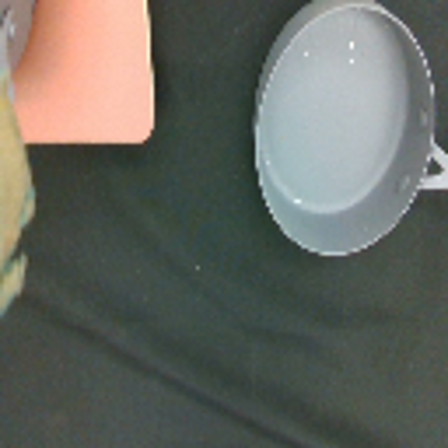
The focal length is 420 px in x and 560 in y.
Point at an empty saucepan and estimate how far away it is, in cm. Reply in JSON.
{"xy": [341, 124], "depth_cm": 30.4}
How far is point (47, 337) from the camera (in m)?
0.356
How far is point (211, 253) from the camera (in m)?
0.336
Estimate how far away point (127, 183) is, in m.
0.316
